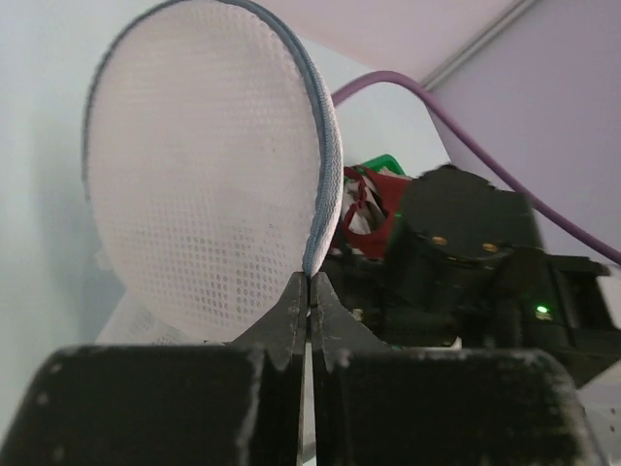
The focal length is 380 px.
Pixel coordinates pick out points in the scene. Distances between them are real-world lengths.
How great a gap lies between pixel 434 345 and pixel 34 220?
0.315m

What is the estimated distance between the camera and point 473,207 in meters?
0.171

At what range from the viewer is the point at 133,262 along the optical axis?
0.209 meters

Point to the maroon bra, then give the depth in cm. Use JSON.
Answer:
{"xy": [374, 199], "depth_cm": 45.9}

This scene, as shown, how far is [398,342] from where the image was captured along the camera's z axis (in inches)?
8.88

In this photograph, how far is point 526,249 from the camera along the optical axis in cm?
16.3

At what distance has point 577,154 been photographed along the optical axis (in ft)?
2.401

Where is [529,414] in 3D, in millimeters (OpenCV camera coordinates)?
(18, 15, 31)

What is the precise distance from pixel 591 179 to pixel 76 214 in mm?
835

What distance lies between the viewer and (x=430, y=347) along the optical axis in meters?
0.229

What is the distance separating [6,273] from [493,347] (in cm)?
33.1

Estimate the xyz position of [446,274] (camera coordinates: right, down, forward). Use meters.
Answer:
(0.060, 0.017, 0.170)

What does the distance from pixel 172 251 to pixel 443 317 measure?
0.155 m

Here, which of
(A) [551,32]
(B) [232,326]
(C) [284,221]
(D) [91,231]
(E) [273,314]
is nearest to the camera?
(E) [273,314]

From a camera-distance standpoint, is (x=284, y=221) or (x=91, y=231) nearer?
(x=284, y=221)

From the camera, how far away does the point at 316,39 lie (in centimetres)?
74.6

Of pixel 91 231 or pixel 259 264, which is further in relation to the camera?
pixel 91 231

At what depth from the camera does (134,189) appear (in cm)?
20.1
